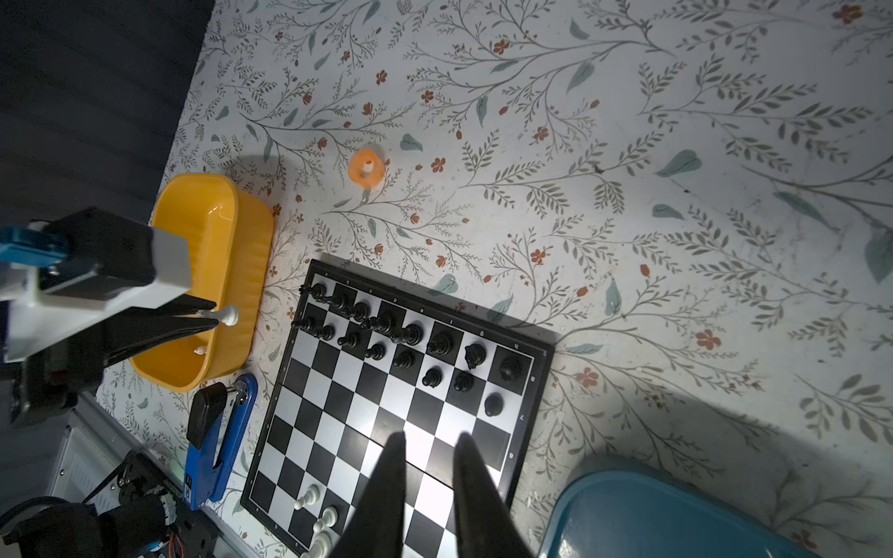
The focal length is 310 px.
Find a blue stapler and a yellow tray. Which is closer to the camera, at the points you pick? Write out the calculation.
Blue stapler: pixel (206, 477), depth ≈ 37.7 cm
Yellow tray: pixel (221, 219), depth ≈ 46.1 cm
Comparison: 37.7 < 46.1
Closer: blue stapler
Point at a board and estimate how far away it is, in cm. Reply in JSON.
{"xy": [345, 398], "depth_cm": 33.1}
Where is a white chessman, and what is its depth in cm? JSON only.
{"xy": [311, 494], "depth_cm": 32.5}
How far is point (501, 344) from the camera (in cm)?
27.9
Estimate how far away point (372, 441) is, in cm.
31.4
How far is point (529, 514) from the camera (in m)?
0.268
